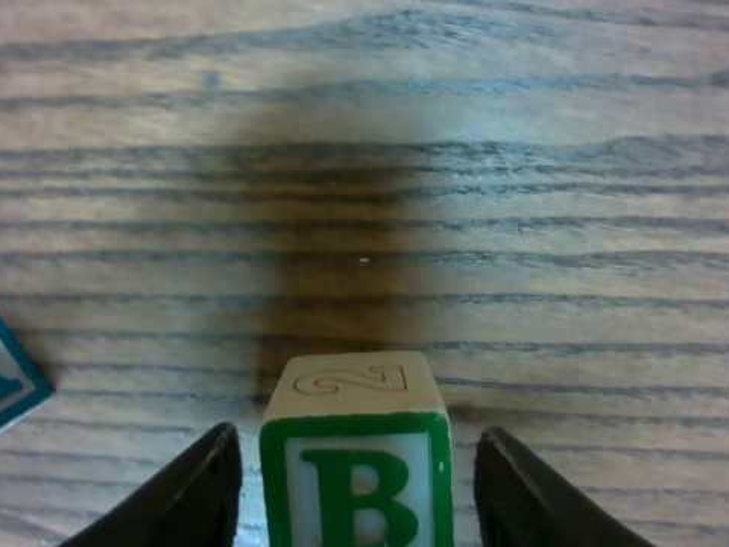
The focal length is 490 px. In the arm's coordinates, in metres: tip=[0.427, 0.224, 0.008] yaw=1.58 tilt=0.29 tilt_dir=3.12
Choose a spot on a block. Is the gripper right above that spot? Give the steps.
Block: at (354, 439)
Going straight down, the gripper lands at: (354, 452)
Offset right in the image ≈ 0.000 m
Offset up in the image ≈ 0.012 m
Image right, in the arm's axes = (cos(yaw), sin(yaw)) = (cos(1.58), sin(1.58)) = (-0.009, 1.000)
Image up, in the arm's axes = (-sin(yaw), cos(yaw)) = (-1.000, -0.009)
Move = offset right × image right + offset up × image up = 0.000 × (-0.009, 1.000) + 0.012 × (-1.000, -0.009) = (-0.012, 0.000) m
Goal = tip + move = (0.427, 0.224) + (-0.012, 0.000) = (0.415, 0.224) m
Length of the move = √((-0.012)² + 0.000²) = 0.012 m
Lined up (within 0.02 m)? 0.012 < 0.02, so yes
